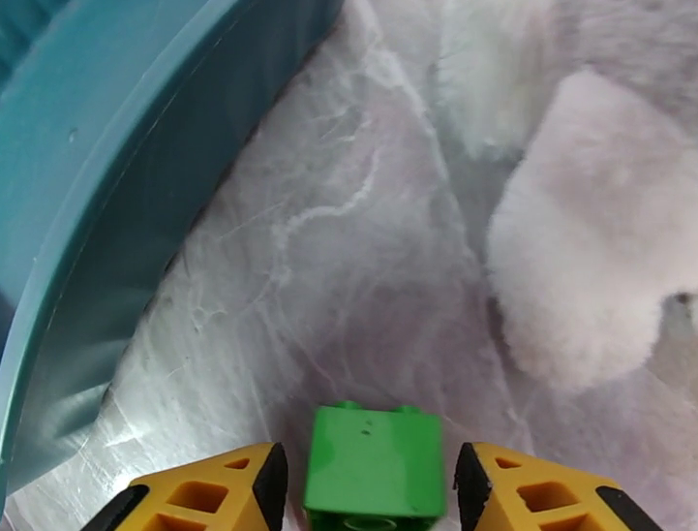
the spot at pixel 419,164 depth (from camera) (cm) = 11.9
point-to-point distance the spot at pixel 349,173–the spot at pixel 488,306 (cm) = 5.6
depth to the spot at pixel 349,173 (cm) = 11.9
the spot at pixel 446,442 z distance from camera (cm) = 10.8
distance from camera to the spot at pixel 308,192 (cm) = 11.8
Euclidean the spot at pixel 216,297–the spot at pixel 419,164 (cm) = 7.2
depth at the spot at pixel 104,19 (cm) = 12.9
